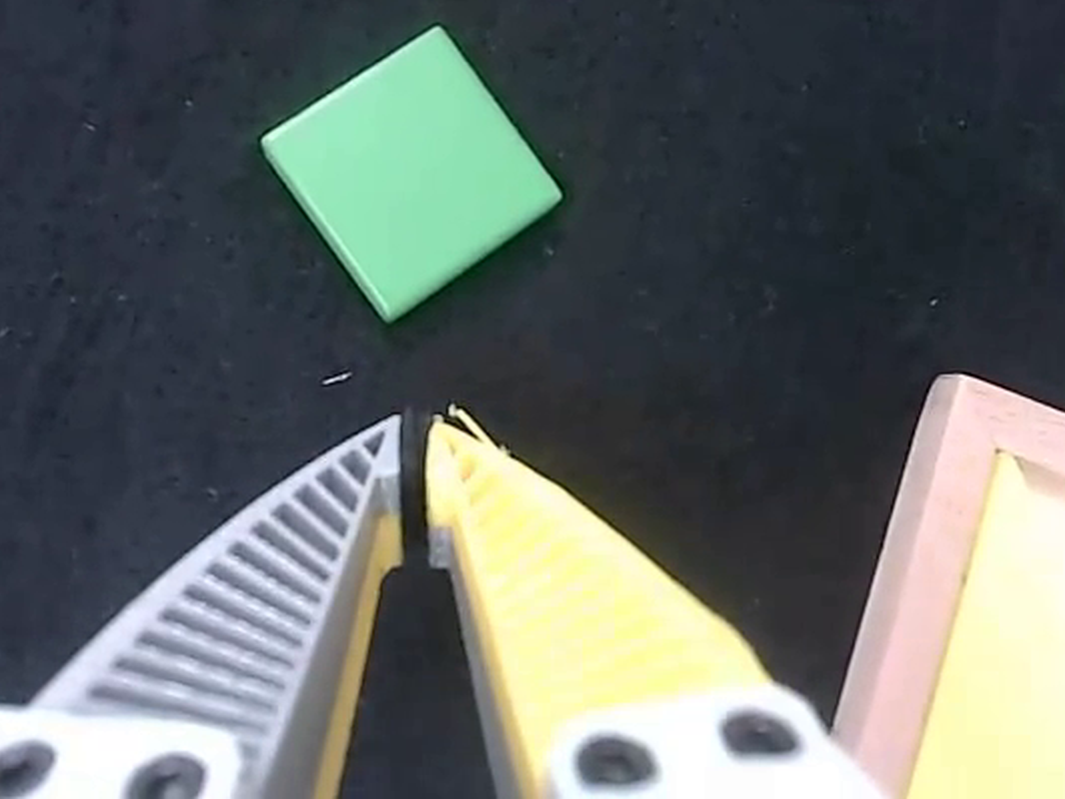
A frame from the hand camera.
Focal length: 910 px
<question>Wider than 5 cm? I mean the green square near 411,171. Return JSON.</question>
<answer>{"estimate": false}</answer>
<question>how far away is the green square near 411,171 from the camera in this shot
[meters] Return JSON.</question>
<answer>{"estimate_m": 0.144}</answer>
